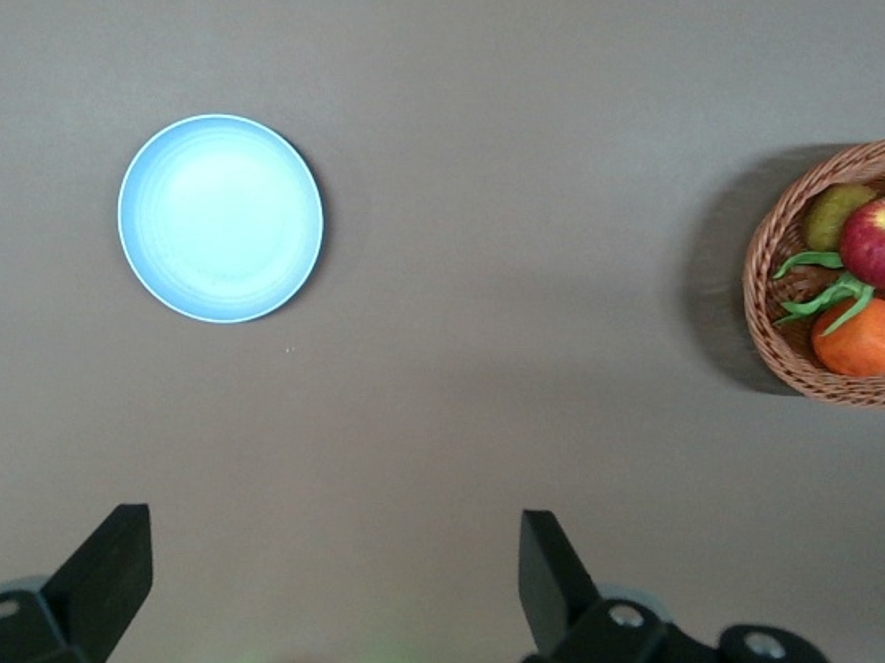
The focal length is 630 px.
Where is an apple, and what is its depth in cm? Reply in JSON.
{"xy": [864, 230], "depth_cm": 49.9}
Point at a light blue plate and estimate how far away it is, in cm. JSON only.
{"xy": [220, 212], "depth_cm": 61.2}
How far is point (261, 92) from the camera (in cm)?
59.7
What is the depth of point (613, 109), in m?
0.590
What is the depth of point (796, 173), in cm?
59.5
